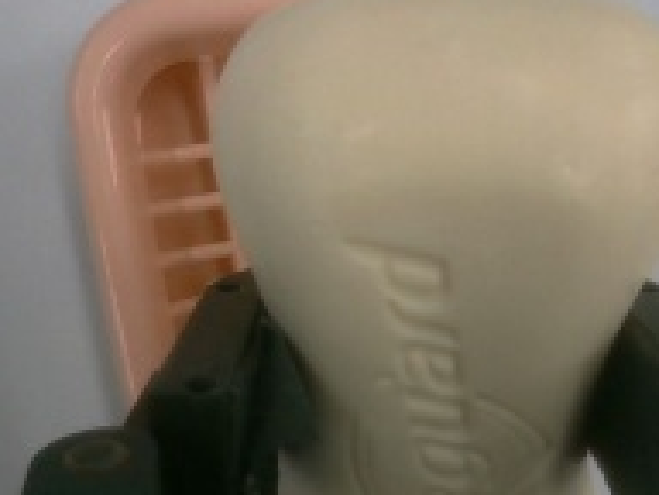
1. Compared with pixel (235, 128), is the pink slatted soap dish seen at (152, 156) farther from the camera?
Yes.
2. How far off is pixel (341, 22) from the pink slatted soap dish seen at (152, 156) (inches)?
2.7 in.
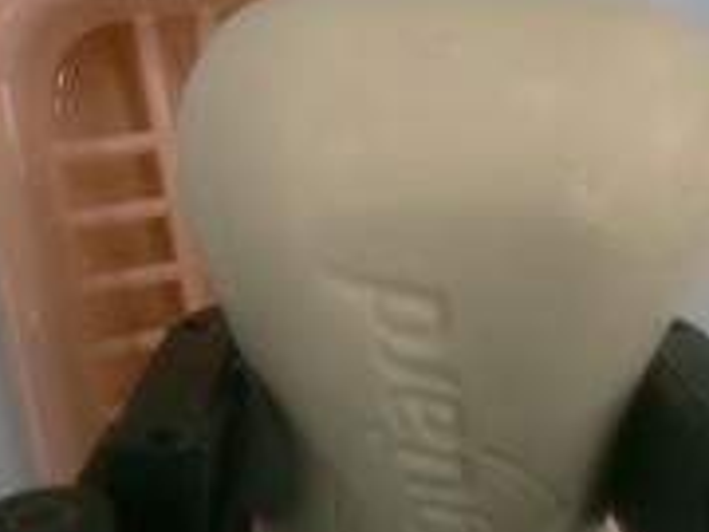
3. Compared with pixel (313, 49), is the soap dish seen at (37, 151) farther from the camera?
Yes.
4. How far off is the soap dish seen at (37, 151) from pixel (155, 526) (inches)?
2.4 in.
